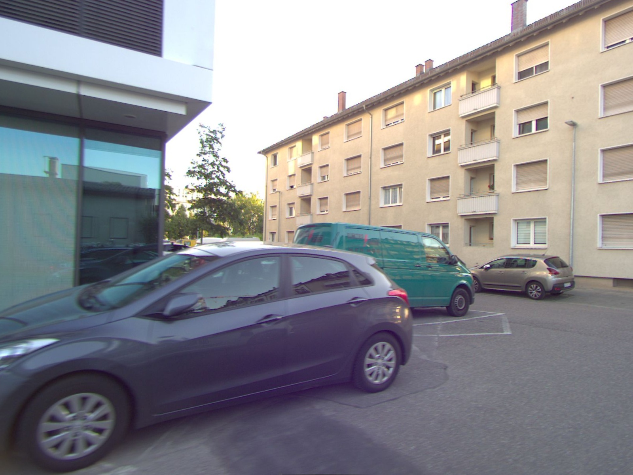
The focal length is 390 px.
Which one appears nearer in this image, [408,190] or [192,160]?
[192,160]

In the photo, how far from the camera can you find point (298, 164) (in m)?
37.4

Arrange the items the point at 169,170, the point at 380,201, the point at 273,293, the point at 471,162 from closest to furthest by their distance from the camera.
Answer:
1. the point at 273,293
2. the point at 471,162
3. the point at 380,201
4. the point at 169,170

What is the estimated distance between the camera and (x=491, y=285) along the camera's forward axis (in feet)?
52.1

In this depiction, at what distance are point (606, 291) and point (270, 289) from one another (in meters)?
17.2

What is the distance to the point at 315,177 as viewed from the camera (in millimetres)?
35419

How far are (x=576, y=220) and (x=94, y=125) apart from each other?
62.0 ft

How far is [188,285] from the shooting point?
3315 mm

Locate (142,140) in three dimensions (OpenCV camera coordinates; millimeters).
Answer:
(-3271, -1754, 7408)

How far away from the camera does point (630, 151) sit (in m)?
16.1

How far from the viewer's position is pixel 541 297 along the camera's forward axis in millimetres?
14923

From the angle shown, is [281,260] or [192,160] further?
[192,160]

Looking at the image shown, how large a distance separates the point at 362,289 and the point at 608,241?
17513 mm

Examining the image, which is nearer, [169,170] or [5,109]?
[5,109]

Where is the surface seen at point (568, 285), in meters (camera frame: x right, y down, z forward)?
(9.57, 1.73, 14.57)

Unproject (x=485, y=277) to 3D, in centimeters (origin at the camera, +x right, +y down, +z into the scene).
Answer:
(707, 162, 1612)

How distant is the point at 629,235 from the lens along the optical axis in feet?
52.4

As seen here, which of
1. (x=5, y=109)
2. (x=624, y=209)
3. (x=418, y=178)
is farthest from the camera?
(x=418, y=178)

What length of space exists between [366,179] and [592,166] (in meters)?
15.2

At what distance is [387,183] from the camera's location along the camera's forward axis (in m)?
27.6

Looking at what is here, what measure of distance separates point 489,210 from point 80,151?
19.4m

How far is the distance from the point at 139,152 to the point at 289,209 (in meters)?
34.6

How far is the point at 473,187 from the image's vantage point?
76.2 feet
